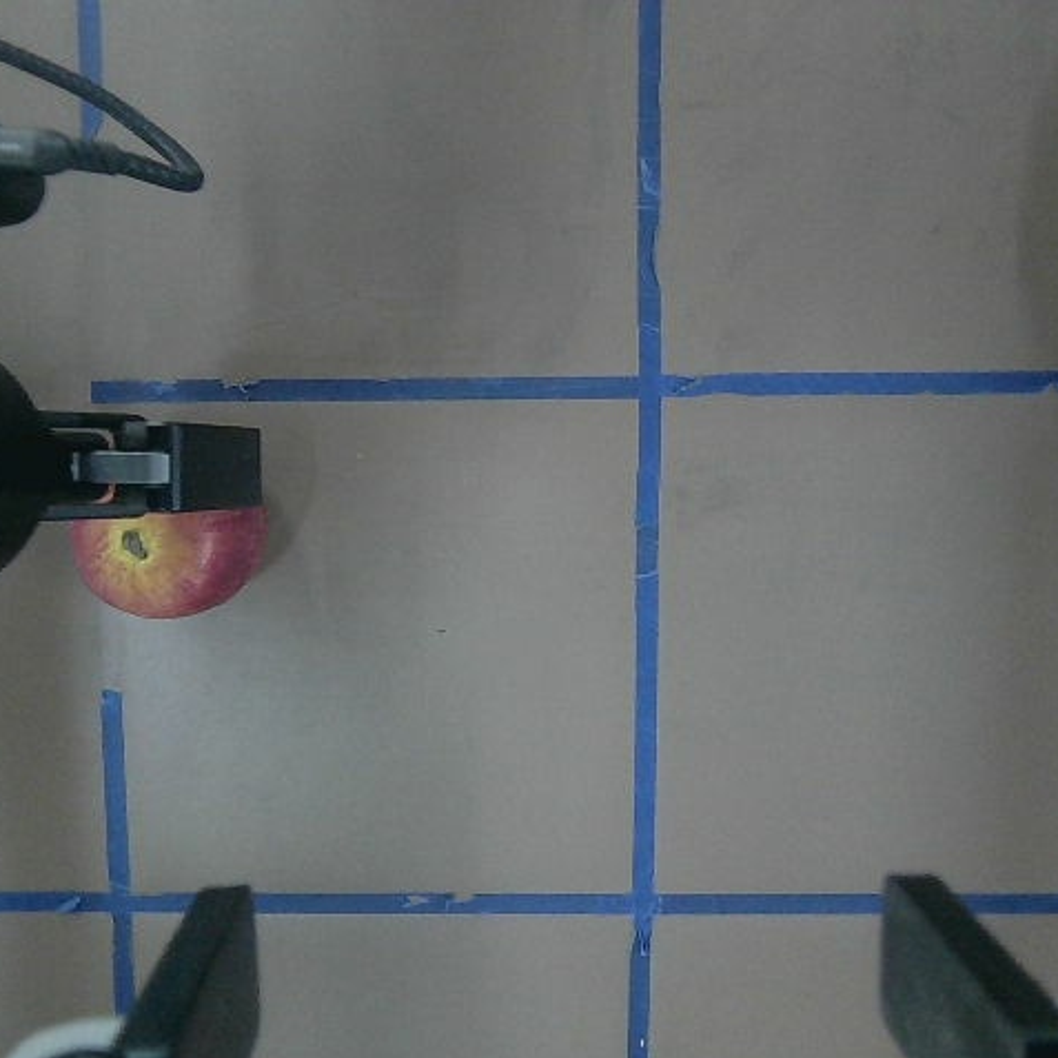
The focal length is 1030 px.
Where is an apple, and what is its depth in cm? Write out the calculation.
Position in the image: (154, 564)
Opposite edges: (81, 572), (262, 558)
Span in the image = √((262 − 81)² + (572 − 558)²) = 182 px
Physical span ≈ 7.1 cm
Depth = focal length × physical span / span in the image = 1030 × 7.1 / 182 = 40.2 cm
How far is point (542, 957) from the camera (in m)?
0.489
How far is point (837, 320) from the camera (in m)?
0.454
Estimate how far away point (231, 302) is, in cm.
45.9
